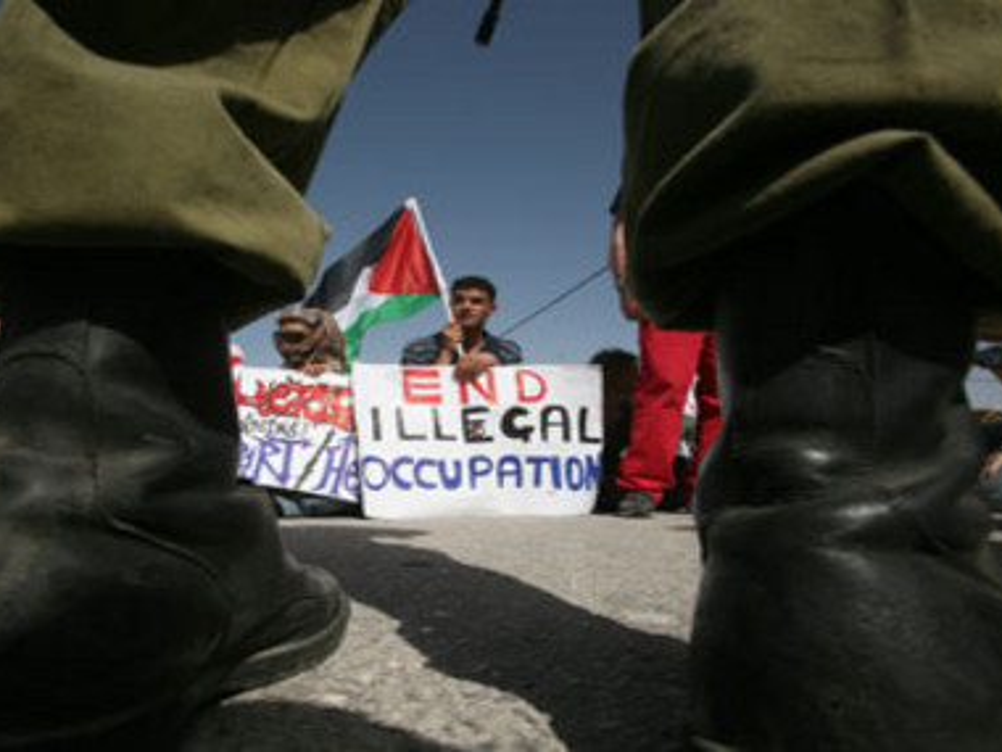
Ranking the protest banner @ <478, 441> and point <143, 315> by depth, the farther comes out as the protest banner @ <478, 441>.
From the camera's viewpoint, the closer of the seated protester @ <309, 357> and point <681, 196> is point <681, 196>.
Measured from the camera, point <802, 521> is 748 mm away.
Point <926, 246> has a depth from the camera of 760 mm.
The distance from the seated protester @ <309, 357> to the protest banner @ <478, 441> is 749 mm.
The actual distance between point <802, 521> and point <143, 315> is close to 651 mm.
